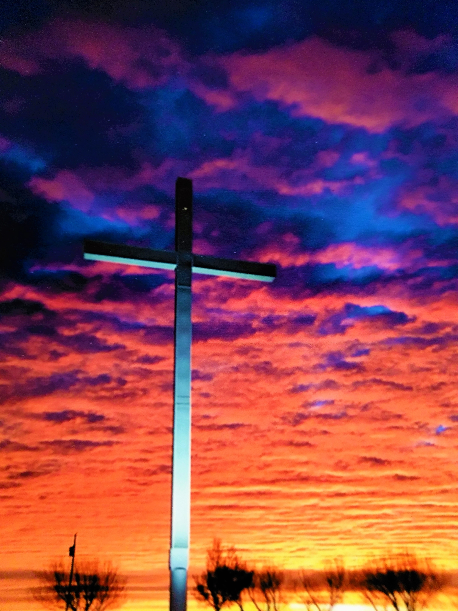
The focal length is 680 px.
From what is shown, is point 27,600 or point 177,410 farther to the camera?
point 27,600

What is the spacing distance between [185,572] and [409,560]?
32.4 metres

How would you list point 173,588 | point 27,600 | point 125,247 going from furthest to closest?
point 27,600 → point 125,247 → point 173,588

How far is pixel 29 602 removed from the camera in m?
27.5

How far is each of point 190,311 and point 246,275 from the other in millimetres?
1418

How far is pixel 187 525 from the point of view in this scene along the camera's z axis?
21.7 feet

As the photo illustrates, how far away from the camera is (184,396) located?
23.4 feet

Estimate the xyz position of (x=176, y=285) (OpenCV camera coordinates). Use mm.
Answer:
(-618, -235, 7965)

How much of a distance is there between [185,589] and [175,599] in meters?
0.15

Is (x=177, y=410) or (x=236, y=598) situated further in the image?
(x=236, y=598)

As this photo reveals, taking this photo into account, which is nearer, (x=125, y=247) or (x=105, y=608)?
(x=125, y=247)

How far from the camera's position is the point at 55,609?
113 feet

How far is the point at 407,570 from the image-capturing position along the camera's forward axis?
116ft

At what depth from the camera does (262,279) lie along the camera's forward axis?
916 centimetres

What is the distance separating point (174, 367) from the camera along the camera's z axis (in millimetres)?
7176

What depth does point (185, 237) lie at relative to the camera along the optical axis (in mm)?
8438

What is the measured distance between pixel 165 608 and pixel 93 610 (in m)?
12.9

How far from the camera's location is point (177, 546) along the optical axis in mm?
6527

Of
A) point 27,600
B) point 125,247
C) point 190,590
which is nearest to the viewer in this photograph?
point 125,247

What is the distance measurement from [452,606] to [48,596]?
19.5 meters

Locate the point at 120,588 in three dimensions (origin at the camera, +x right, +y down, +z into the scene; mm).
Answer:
(-5273, 13718, 32781)

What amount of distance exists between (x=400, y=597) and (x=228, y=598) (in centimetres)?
898

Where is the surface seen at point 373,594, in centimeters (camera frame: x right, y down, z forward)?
(733, 1463, 3425)
